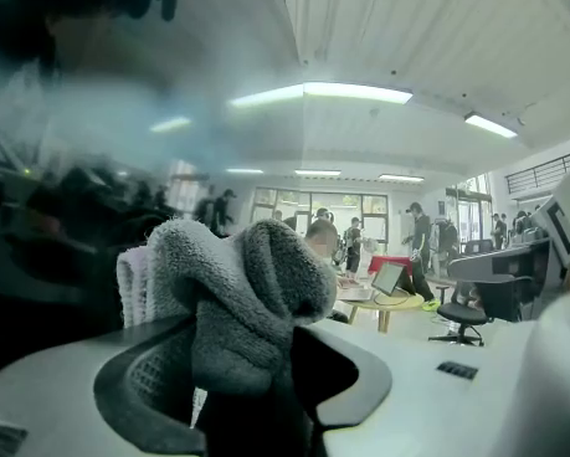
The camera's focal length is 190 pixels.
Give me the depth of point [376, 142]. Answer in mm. approximately 3563 mm
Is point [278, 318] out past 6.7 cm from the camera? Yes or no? yes
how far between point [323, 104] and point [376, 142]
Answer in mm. approximately 1670 mm
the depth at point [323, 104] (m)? approximately 2.498 m
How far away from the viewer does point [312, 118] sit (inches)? approximately 111.4 in
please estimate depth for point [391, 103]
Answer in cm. approximately 240.9 cm
